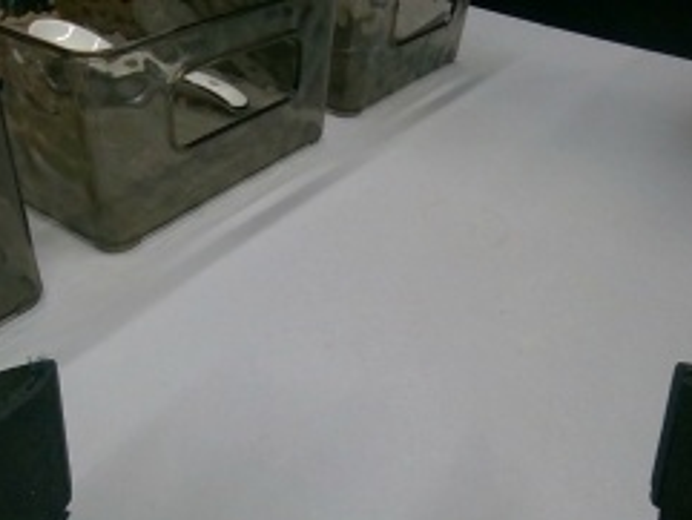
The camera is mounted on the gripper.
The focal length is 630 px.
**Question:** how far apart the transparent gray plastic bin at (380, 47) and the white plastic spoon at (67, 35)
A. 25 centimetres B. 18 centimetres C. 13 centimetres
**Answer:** B.

